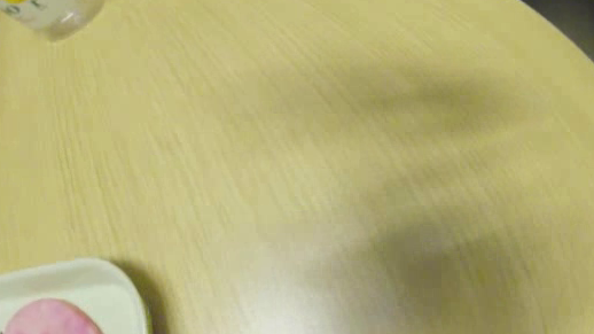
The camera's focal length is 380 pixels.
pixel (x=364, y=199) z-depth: 14 centimetres.
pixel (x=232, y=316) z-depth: 13 centimetres.
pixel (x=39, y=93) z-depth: 21 centimetres.
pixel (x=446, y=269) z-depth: 13 centimetres.
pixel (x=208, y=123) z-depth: 17 centimetres.
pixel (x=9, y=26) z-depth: 28 centimetres.
